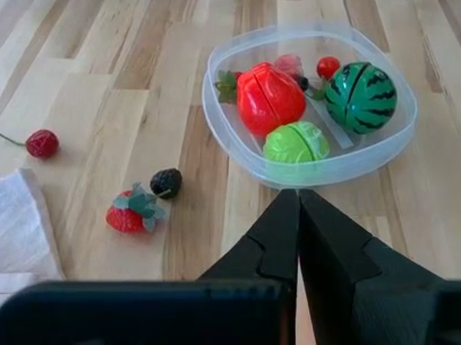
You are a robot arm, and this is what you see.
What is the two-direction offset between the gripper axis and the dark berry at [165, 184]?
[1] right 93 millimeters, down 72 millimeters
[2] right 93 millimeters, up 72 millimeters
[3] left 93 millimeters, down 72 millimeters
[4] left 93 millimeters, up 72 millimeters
[3]
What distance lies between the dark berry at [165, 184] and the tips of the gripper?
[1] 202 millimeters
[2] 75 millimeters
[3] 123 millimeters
[1]
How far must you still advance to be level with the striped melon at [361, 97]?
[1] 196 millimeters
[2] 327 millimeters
[1]
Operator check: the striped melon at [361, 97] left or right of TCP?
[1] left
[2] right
[2]
